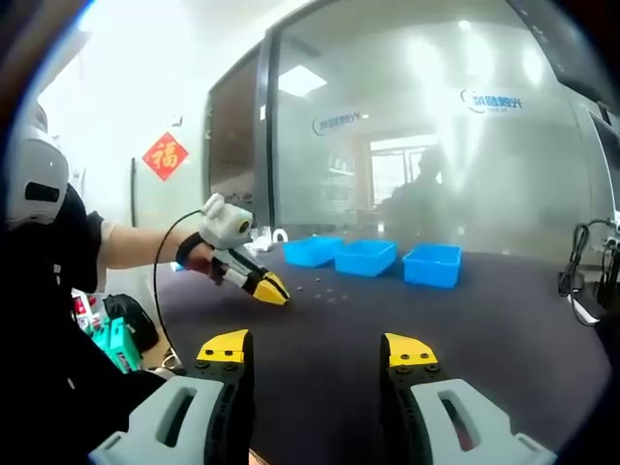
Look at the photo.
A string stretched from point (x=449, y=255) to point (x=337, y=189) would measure 516 millimetres.
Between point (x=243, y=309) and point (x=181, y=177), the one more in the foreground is point (x=243, y=309).
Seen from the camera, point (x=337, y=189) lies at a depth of 820 millimetres.
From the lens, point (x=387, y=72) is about 576 millimetres away.
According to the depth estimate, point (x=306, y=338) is 233 millimetres from the camera.
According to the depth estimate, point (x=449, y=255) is 439 millimetres from the camera.
